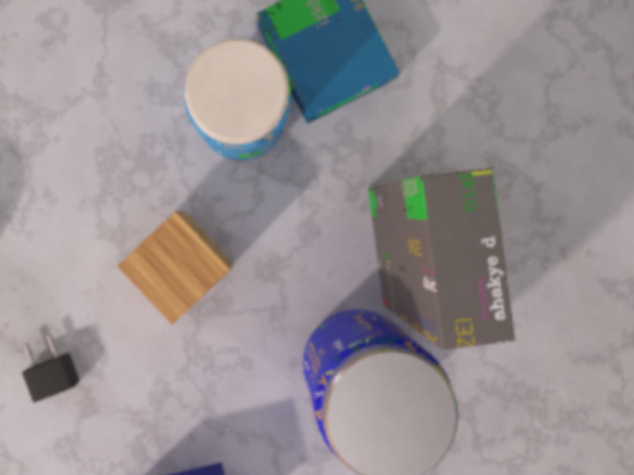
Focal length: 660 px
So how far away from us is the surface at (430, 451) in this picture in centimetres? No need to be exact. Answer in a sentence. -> The depth is 39 cm.
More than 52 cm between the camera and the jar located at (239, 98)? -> no
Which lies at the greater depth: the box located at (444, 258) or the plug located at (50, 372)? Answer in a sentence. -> The plug sits farther back.
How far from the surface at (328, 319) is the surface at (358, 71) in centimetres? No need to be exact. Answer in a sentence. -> My estimate is 19 cm.
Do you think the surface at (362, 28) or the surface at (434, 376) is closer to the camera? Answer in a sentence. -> It's the surface at (434, 376).
